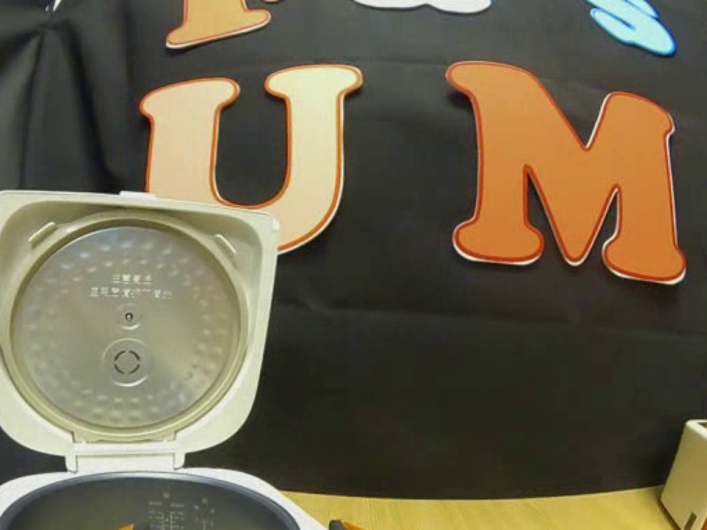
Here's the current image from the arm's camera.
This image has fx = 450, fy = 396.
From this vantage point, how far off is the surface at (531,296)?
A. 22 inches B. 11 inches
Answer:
A
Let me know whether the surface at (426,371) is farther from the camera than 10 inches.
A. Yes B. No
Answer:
A
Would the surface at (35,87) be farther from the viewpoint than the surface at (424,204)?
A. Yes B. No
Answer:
A
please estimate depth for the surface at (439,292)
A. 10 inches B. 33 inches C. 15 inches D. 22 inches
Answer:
D
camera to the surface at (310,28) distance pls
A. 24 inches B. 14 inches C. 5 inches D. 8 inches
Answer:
A
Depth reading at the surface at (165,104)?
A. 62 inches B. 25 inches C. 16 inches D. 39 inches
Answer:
B
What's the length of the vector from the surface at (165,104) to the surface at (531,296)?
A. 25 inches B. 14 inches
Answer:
A
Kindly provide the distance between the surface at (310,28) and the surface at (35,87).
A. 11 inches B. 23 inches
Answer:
B
